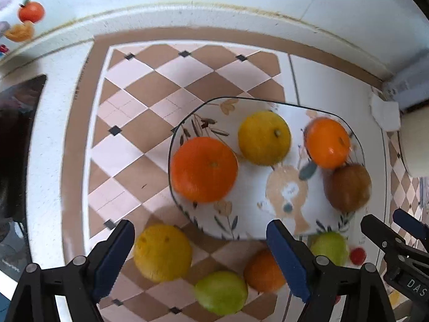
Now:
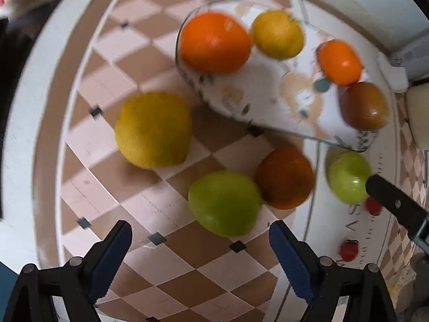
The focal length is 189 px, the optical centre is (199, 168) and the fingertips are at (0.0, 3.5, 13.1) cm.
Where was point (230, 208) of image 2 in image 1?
[224, 302]
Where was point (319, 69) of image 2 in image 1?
[306, 154]
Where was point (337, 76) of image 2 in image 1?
[323, 163]
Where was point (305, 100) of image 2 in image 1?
[289, 194]
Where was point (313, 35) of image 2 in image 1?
[301, 115]
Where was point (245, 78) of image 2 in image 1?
[233, 189]
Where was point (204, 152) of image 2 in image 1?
[203, 254]
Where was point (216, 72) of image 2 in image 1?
[206, 201]
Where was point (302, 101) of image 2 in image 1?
[287, 195]
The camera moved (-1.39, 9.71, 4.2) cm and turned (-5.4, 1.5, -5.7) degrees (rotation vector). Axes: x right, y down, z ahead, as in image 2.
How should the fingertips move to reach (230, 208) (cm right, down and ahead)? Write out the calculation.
Same point in image 1: (224, 302)
Lens distortion: too large to triangulate
Depth by eye ≈ 13.0 cm
Right of the camera = (x - centre x) · depth / focal length = (230 - 199) · 13.0 / 189 = 2.1 cm
Down from the camera = (y - centre y) · depth / focal length = (208 - 168) · 13.0 / 189 = 2.8 cm
From the fingertips = (right, down, depth) - fingertips = (2.1, 2.8, 13.0) - (0.0, 3.5, 13.1) = (2.1, -0.7, -0.1) cm
Between the fingers? maybe
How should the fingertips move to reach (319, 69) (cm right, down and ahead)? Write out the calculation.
Same point in image 1: (306, 154)
Lens distortion: too large to triangulate
Depth by eye ≈ 17.7 cm
Right of the camera ≈ 15.1 cm
Down from the camera ≈ -12.5 cm
From the fingertips = (right, down, depth) - fingertips = (15.1, -12.5, 17.7) - (0.0, 3.5, 13.1) = (15.1, -16.0, 4.6) cm
Between the fingers? no
